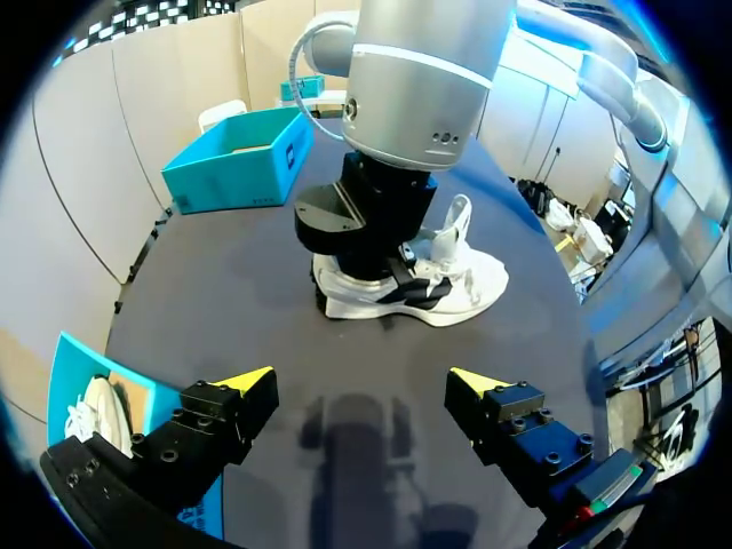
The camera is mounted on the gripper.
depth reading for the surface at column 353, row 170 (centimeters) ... 19
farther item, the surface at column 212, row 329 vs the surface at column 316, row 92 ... surface at column 316, row 92
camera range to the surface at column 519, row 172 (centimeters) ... 192
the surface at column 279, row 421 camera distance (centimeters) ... 25
